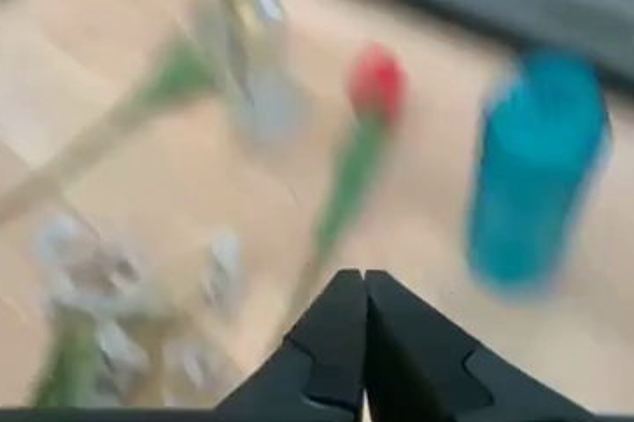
Estimate the distance between the camera and the blue vase at 545,121.
A) 232 millimeters
B) 424 millimeters
C) 126 millimeters
=> A)
Estimate the blue vase at 545,121's real width, not how big it looks in the image.
A) 29 millimeters
B) 116 millimeters
C) 46 millimeters
D) 73 millimeters
=> C)
